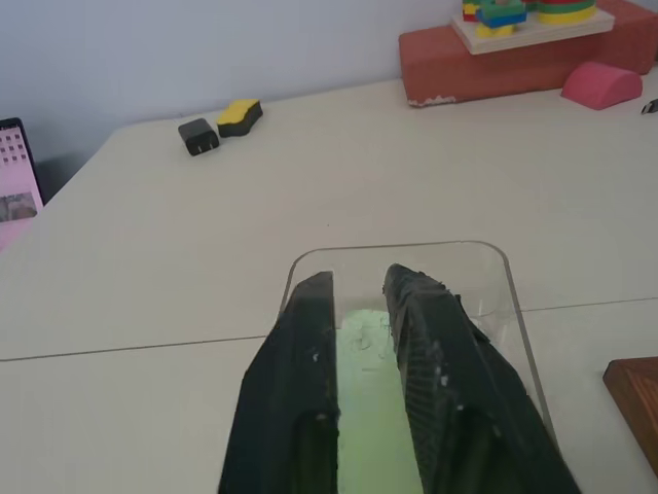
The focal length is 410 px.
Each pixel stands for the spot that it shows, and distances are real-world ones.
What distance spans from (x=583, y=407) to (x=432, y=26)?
53.5 cm

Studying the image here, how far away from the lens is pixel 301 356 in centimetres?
6.5

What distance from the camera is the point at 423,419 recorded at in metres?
0.07

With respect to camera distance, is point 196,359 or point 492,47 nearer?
point 196,359

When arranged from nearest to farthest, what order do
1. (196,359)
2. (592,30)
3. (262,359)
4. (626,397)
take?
(262,359) < (626,397) < (196,359) < (592,30)

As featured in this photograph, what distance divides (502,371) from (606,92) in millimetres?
482

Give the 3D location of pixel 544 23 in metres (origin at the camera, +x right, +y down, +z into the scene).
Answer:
(0.240, -0.257, 0.442)

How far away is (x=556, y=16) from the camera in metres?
0.44

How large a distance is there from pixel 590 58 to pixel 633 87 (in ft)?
0.21

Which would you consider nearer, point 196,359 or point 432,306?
point 432,306

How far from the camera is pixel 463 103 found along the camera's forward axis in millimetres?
501

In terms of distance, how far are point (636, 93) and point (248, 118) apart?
1.522 feet

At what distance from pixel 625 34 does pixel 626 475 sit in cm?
48.2

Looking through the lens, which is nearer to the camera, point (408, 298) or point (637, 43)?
point (408, 298)

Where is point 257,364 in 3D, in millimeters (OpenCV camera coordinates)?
(-12, 19, 69)

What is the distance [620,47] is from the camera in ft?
1.49

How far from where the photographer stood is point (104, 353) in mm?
294

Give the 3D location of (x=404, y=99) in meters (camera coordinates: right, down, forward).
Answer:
(0.102, -0.209, 0.546)

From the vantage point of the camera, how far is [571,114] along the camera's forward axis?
433mm

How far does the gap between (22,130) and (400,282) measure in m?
0.84

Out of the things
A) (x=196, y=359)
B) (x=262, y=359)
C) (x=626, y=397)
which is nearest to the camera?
(x=262, y=359)

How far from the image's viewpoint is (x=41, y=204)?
1.945ft

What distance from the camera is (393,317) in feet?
0.29
